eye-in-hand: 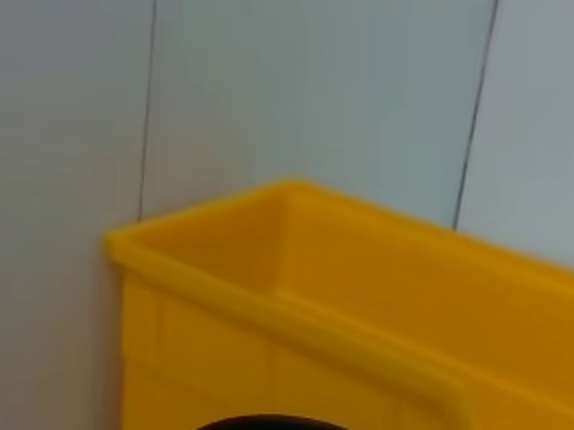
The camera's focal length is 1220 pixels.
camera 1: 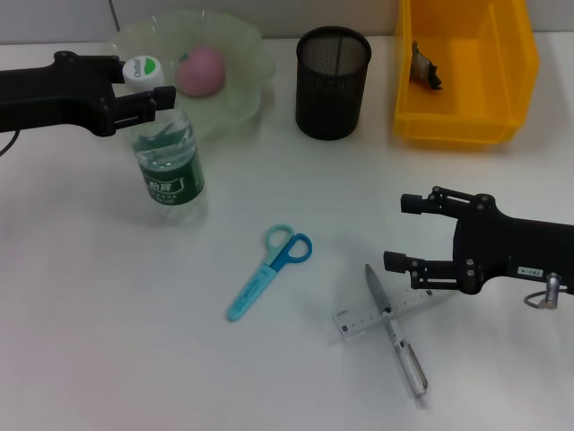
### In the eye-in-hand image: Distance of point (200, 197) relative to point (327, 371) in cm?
about 15.6 centimeters

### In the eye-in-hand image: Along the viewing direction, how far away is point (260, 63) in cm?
about 62.6 centimeters

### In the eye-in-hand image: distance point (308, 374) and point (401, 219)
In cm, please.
about 14.1 centimeters

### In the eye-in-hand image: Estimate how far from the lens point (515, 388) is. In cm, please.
about 58.0 centimeters

